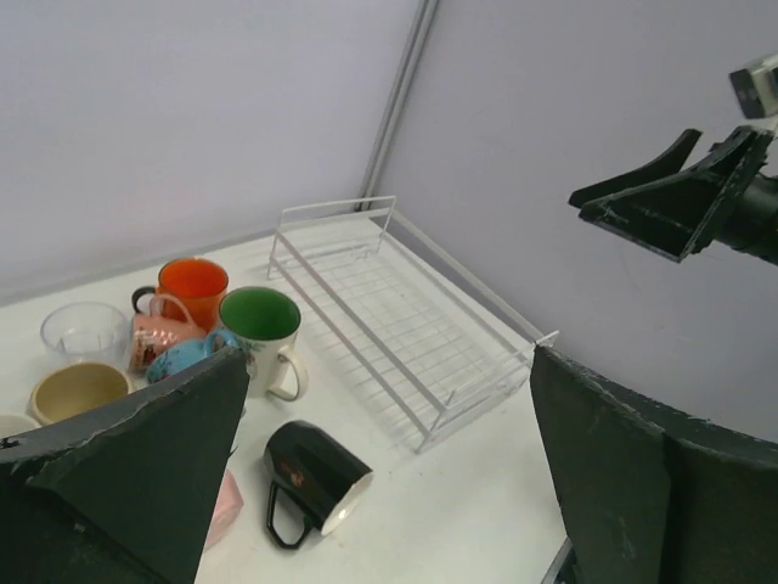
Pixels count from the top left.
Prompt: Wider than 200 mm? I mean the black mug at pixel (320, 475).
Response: Nope.

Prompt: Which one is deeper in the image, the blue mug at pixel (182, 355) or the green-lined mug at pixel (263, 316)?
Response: The green-lined mug.

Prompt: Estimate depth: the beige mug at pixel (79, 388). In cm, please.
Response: 49.6 cm.

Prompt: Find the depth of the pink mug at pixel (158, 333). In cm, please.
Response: 58.2 cm.

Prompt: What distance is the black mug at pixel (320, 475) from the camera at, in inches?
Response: 19.6 in.

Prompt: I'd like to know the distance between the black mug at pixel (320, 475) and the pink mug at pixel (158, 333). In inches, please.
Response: 10.5 in.

